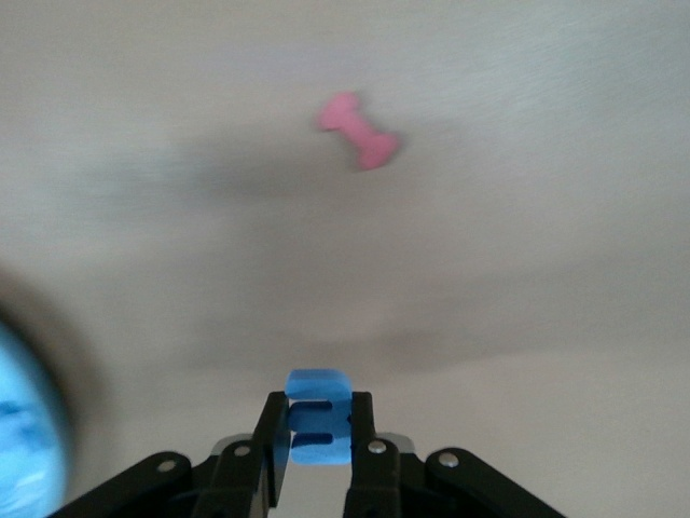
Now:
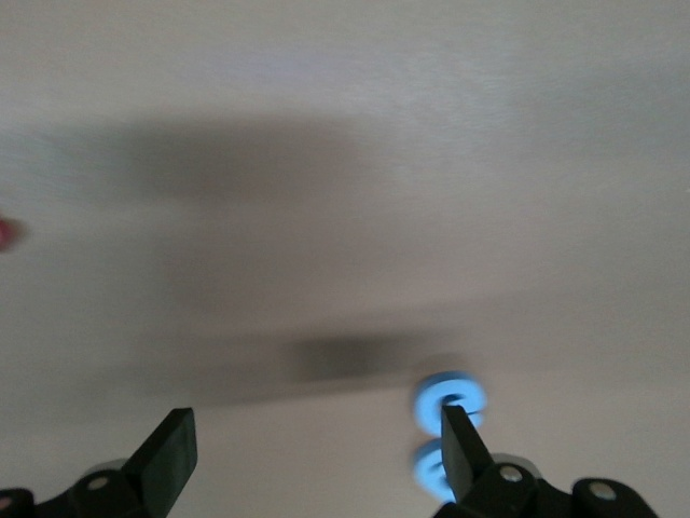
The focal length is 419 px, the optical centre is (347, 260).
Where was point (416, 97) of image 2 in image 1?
out of view
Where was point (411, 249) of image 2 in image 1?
out of view
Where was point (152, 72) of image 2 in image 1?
out of view
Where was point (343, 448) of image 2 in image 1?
[634, 374]
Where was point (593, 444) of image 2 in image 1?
out of view
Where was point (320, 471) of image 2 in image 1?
[605, 399]
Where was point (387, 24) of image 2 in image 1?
out of view
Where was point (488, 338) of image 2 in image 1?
out of view
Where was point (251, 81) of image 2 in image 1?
out of view
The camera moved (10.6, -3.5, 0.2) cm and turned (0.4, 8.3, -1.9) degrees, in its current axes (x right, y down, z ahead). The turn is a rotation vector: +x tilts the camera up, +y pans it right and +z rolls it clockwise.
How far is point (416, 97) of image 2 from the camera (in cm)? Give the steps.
Same point in image 1: out of view, so can't triangulate
Depth ≈ 16.3 cm
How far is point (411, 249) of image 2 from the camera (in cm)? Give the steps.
Same point in image 1: out of view, so can't triangulate
Depth ≈ 18.1 cm
